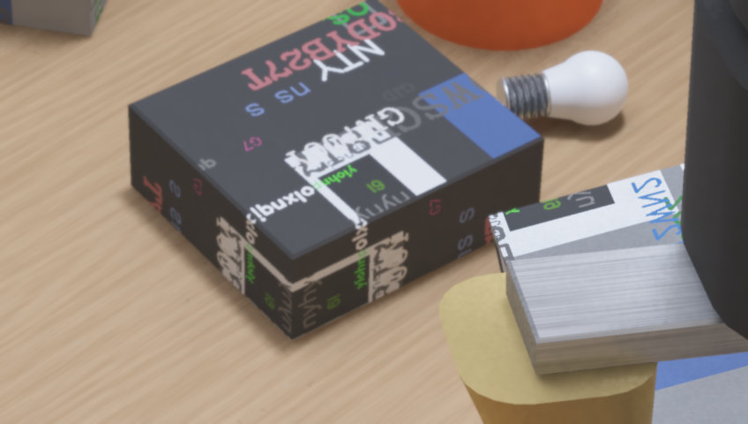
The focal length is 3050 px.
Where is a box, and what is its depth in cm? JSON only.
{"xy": [332, 164], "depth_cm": 75.8}
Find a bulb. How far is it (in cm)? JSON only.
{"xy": [569, 90], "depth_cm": 80.4}
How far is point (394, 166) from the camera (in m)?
0.758
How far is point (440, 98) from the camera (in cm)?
77.8
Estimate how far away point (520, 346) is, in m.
0.399
